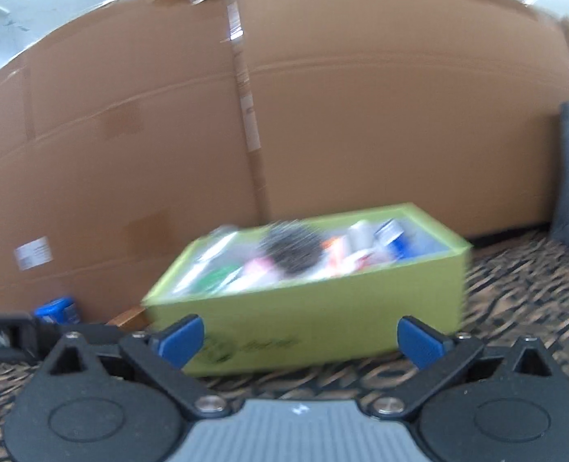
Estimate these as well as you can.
measured depth of point (481, 275) (inches) ... 13.2
camera-to-point (291, 262) distance (inches) ... 10.9
point (291, 262) → point (396, 129) length (inches) ... 9.3
sensor-to-point (533, 246) distance (inches) ... 14.6
depth at point (141, 128) (inches) ... 13.9
3D dist point (533, 246) to point (141, 128) (inches) ... 24.3
range point (410, 85) to point (481, 275) (inches) ... 10.7
